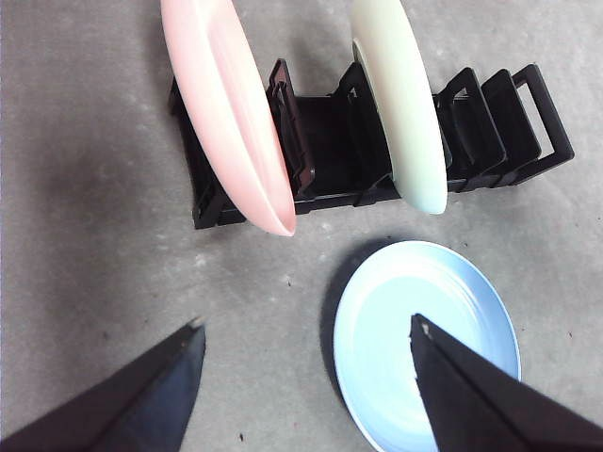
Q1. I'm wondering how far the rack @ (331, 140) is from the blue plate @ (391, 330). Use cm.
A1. 19.1 cm

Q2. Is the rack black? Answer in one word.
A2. Yes

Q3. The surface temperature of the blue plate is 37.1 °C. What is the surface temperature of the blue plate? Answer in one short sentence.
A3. The blue plate's surface temperature is 37.1 °C.

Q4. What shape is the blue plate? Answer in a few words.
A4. Round, like a disc

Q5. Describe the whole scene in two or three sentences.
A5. A black rack stands on a speckled grey surface, holding a pink plate and a pale green plate upright. A light blue plate lies flat on the surface nearby. Two dark gripper fingers reach in from the bottom edge of the view.

